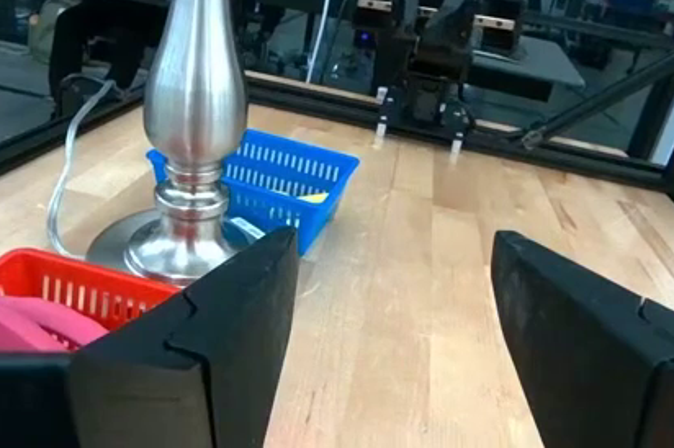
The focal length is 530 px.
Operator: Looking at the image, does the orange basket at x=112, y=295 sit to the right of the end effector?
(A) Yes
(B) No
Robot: B
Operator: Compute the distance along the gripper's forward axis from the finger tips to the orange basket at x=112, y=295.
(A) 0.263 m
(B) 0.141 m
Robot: B
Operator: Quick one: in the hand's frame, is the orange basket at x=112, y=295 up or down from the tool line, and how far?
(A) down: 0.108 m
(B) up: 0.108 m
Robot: A
